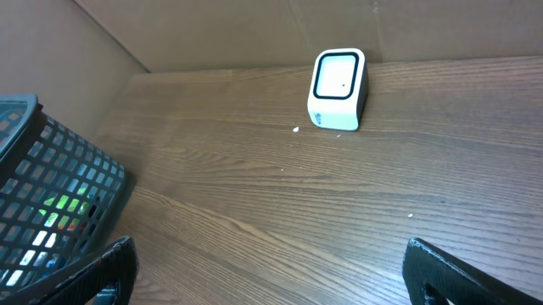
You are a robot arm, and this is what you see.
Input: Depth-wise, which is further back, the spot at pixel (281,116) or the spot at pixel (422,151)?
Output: the spot at pixel (281,116)
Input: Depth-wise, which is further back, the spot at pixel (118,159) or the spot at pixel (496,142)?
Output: the spot at pixel (118,159)
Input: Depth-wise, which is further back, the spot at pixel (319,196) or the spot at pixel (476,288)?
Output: the spot at pixel (319,196)
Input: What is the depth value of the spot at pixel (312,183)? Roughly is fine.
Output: 48 cm
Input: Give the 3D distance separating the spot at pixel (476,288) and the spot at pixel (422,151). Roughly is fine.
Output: 41 cm
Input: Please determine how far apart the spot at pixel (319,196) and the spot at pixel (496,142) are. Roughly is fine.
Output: 27 cm
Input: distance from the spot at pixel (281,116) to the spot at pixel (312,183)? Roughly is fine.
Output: 18 cm
